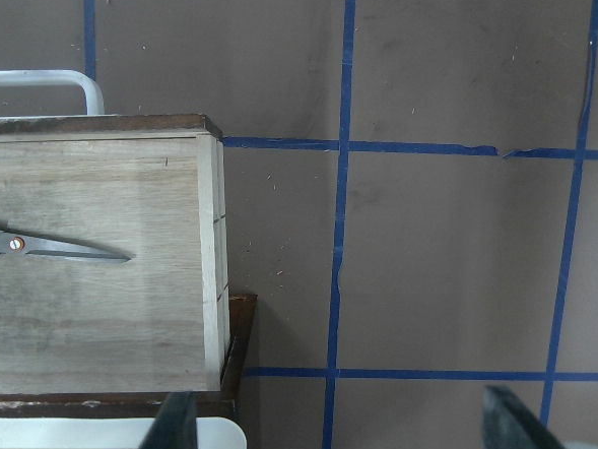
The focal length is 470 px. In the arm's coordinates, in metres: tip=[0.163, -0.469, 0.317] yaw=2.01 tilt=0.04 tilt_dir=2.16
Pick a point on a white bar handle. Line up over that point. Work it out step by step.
White bar handle: at (21, 76)
Spot straight below the gripper: (303, 256)
Gap right in the picture ~ -0.185 m
Gap up in the picture ~ 0.147 m
Picture right, in the arm's axes = (cos(yaw), sin(yaw)) = (cos(2.01), sin(2.01)) = (-0.425, 0.905)
Picture up, in the arm's axes = (-sin(yaw), cos(yaw)) = (-0.905, -0.425)
Move = gap right * picture right + gap up * picture up = -0.185 * (-0.425, 0.905) + 0.147 * (-0.905, -0.425) = (-0.054, -0.230) m
Goal = tip + move = (0.163, -0.469) + (-0.054, -0.230) = (0.109, -0.699) m
Length of the move = sqrt((-0.054)**2 + (-0.230)**2) = 0.236 m
Lined up before moving (within 0.02 m)? 0.236 >= 0.02, so no
